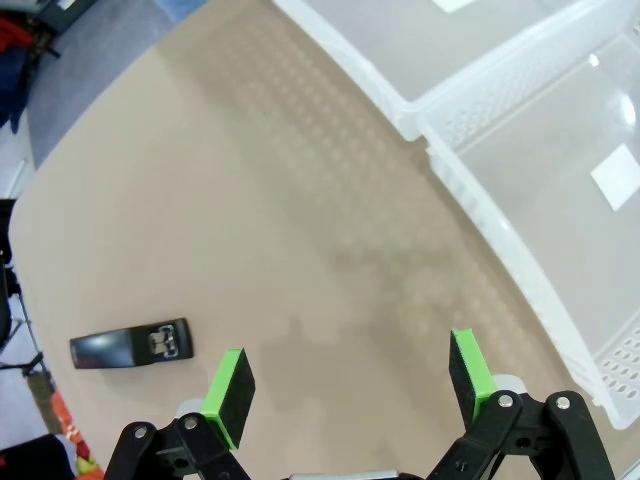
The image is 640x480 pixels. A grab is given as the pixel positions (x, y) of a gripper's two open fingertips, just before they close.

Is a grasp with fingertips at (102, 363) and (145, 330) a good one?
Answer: No

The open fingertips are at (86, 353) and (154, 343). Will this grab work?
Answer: No

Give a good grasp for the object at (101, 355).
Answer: [[110, 318], [122, 377]]

